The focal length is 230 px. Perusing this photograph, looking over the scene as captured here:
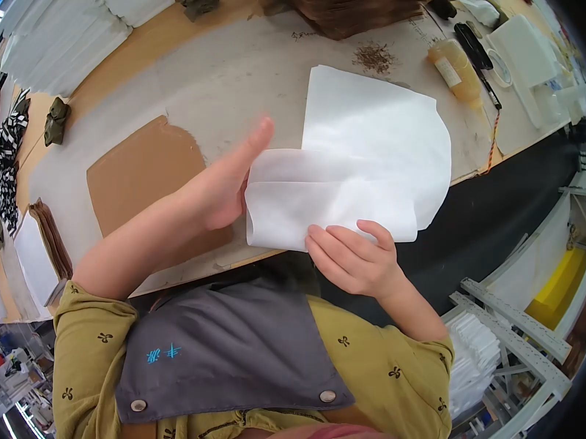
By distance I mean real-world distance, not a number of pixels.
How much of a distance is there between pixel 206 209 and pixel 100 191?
256mm

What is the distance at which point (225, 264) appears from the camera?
29.8cm

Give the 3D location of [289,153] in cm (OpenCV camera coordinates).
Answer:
(-0.3, -7.5, 25.2)

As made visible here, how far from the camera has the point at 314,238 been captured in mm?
260

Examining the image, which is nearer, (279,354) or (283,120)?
(279,354)

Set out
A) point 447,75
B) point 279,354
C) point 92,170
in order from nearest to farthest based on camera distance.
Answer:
1. point 279,354
2. point 447,75
3. point 92,170

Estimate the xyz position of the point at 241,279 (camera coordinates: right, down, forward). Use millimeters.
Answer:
(-81, 96, 342)

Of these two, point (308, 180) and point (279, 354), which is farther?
point (308, 180)

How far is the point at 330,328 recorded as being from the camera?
0.245 m

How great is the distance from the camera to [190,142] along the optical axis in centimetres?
27.7

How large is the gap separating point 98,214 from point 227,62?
1.094 ft

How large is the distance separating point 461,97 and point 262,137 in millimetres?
344

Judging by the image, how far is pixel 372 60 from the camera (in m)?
0.263

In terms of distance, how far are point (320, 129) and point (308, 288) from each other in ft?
0.882

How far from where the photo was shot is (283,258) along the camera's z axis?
48.4 cm

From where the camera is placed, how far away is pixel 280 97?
0.887 ft

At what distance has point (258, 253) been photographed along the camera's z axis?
29.8 cm

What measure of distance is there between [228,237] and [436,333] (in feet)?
1.237

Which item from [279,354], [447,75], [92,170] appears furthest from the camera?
[92,170]

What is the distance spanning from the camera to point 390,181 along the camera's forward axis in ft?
0.896

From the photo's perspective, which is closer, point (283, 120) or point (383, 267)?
point (383, 267)

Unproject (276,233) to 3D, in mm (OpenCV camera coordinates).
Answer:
(-19, 16, 259)

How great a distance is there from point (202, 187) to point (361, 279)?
191 millimetres
